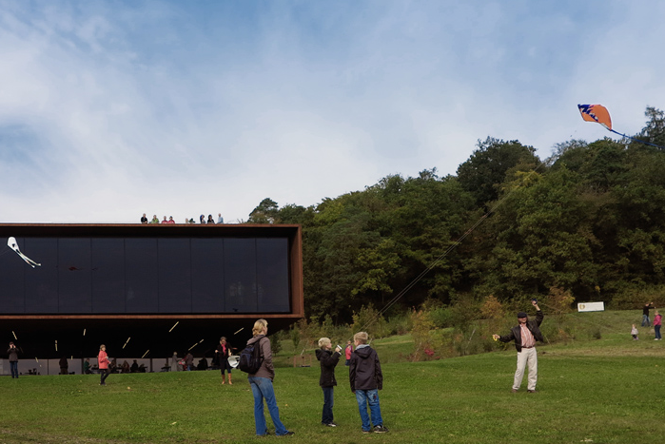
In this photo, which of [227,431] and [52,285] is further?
[52,285]

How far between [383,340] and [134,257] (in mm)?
19036

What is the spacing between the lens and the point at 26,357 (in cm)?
4558

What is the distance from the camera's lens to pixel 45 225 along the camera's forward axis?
4010 cm

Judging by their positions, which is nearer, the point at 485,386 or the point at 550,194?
the point at 485,386

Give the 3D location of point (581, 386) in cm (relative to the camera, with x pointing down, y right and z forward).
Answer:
(353, 534, 1868)

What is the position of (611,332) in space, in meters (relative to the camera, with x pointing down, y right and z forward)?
(5.43, 13.74, 42.89)

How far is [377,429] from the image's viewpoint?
12.8 metres

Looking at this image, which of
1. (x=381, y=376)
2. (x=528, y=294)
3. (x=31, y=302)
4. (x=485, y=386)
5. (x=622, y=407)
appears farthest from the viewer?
(x=528, y=294)

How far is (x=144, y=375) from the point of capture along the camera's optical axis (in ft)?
88.3

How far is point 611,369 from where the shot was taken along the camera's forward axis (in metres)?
23.2

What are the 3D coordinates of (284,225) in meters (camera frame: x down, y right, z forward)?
(0.19, -2.39, 42.04)

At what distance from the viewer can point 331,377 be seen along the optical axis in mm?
13365

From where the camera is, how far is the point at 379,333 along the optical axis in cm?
6107

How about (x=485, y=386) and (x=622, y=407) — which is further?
(x=485, y=386)

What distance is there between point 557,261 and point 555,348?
128 feet

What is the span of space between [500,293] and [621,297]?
30.8ft

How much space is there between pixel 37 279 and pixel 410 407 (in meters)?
29.4

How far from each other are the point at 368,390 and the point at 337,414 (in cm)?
272

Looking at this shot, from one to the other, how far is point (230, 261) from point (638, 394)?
27337mm

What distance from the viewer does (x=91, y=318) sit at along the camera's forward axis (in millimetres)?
40480

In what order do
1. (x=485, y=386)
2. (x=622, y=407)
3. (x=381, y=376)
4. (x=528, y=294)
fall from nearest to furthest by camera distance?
1. (x=381, y=376)
2. (x=622, y=407)
3. (x=485, y=386)
4. (x=528, y=294)

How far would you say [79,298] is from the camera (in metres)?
40.8
